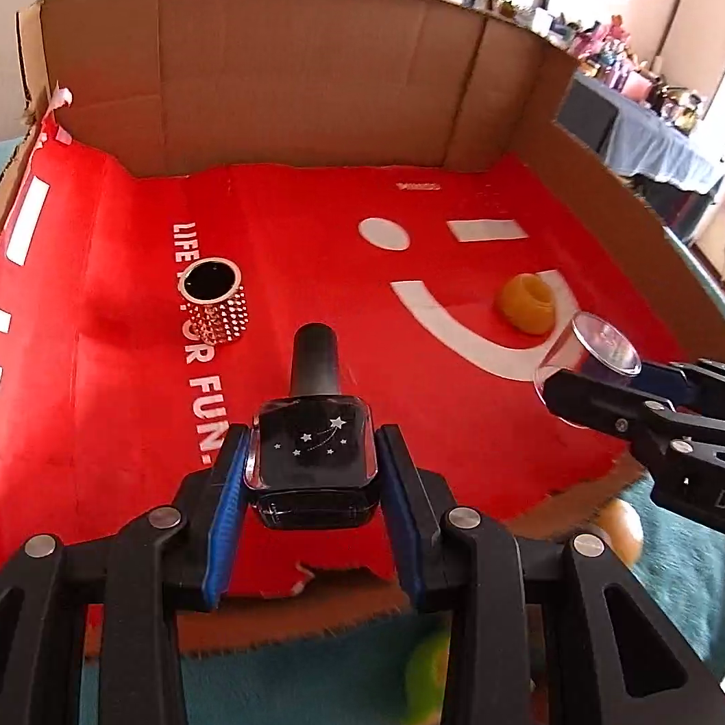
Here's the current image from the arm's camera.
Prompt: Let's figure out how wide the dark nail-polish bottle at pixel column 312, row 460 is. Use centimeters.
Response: 3.4

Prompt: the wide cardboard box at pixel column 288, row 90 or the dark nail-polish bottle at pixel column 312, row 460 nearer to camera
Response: dark nail-polish bottle

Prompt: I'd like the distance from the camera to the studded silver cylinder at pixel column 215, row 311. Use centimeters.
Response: 16.5

